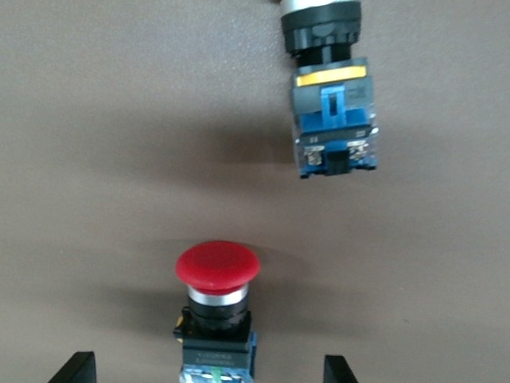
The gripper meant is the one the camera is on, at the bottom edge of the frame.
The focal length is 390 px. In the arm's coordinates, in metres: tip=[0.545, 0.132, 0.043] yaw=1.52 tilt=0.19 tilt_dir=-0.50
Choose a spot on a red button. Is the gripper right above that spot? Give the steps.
Red button: at (215, 322)
Going straight down, the gripper lands at: (218, 339)
Error right in the picture ≈ -0.002 m
Error up in the picture ≈ 0.010 m
Picture right, in the arm's axes = (cos(yaw), sin(yaw)) = (cos(1.52), sin(1.52)) = (0.051, 0.999)
Picture up, in the arm's axes = (-sin(yaw), cos(yaw)) = (-0.999, 0.051)
Move = error right · picture right + error up · picture up = -0.002 · (0.051, 0.999) + 0.010 · (-0.999, 0.051) = (-0.010, -0.001) m
Goal = tip + move = (0.545, 0.132) + (-0.010, -0.001) = (0.535, 0.131) m
Distance to move = √((-0.010)² + (-0.001)²) = 0.010 m
Lined up (within 0.02 m)? 0.010 < 0.02, so yes
